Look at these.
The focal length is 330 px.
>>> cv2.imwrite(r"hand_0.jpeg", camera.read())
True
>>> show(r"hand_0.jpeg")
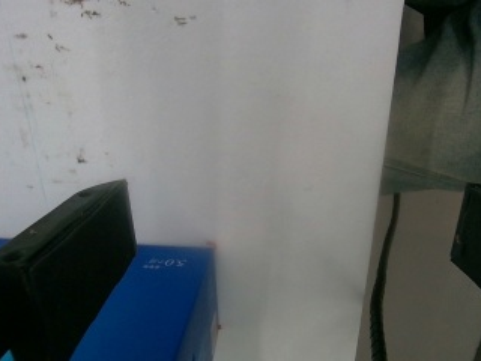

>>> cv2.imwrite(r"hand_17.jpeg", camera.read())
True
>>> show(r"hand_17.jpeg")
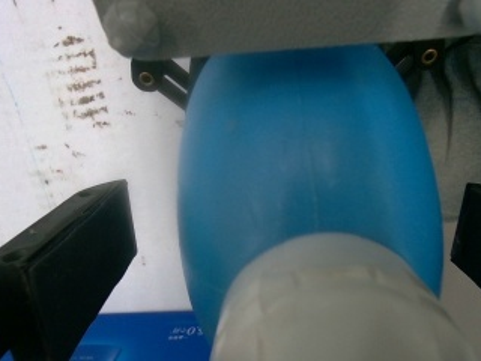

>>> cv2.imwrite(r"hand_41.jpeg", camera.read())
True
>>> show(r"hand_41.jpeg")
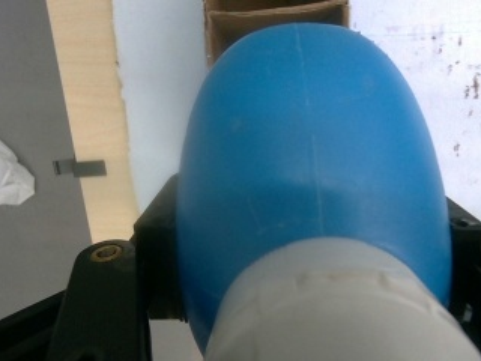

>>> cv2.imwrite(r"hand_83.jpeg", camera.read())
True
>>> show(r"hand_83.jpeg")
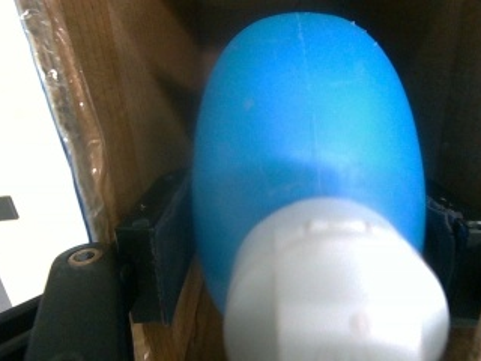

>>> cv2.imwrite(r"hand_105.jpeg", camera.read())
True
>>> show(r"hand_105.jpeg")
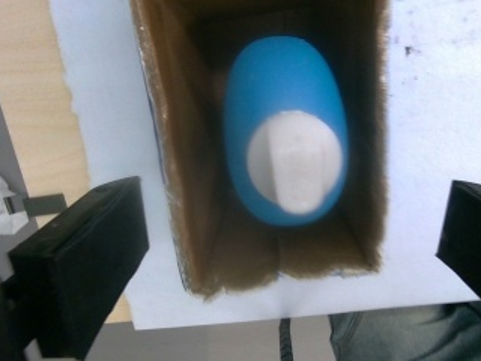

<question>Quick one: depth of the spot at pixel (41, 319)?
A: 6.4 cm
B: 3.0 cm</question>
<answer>A</answer>
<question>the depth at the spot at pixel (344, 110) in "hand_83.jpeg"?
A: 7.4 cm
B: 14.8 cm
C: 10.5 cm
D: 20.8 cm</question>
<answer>A</answer>
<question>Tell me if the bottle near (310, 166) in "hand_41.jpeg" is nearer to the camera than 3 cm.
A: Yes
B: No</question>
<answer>B</answer>
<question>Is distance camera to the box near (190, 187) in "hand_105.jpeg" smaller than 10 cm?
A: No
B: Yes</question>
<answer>A</answer>
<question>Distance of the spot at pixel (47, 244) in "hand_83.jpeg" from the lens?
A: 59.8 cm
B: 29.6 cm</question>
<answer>B</answer>
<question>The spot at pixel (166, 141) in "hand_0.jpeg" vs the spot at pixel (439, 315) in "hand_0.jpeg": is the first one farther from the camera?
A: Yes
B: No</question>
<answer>B</answer>
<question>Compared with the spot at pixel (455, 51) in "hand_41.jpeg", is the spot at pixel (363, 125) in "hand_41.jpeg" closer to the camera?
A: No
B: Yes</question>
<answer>B</answer>
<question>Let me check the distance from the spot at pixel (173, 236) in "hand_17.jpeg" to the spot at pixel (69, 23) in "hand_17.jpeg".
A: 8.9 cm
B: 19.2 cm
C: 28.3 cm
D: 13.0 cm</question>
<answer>B</answer>
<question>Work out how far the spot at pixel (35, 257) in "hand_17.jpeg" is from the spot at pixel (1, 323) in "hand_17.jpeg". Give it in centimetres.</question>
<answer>1.6 cm.</answer>
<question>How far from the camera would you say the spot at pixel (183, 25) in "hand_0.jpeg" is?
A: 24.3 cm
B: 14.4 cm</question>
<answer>A</answer>
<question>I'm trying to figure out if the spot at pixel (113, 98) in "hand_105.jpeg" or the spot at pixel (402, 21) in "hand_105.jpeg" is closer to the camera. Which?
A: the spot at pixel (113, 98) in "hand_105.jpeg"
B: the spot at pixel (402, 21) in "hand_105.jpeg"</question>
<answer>B</answer>
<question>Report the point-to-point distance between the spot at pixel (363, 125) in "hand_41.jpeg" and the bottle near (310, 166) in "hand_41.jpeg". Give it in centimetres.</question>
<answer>1.5 cm.</answer>
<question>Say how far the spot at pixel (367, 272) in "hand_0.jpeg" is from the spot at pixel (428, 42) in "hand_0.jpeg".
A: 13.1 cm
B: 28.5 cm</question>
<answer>B</answer>
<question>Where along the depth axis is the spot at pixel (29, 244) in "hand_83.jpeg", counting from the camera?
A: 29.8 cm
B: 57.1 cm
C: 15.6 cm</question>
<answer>A</answer>
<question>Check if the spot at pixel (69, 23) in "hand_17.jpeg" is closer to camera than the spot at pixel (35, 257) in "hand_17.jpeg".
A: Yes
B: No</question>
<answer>B</answer>
